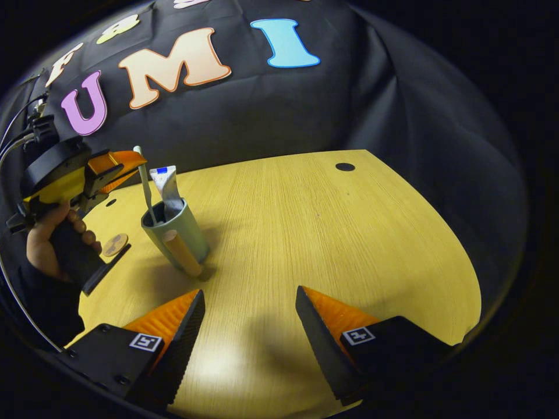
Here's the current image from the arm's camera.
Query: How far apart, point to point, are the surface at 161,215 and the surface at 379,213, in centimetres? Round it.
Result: 38
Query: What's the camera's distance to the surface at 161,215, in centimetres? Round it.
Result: 25
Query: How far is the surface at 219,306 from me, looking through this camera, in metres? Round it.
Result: 0.20
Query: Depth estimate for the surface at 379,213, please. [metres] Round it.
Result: 0.32
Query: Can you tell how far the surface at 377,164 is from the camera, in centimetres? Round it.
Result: 48
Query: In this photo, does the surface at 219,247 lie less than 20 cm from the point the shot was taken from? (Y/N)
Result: N.
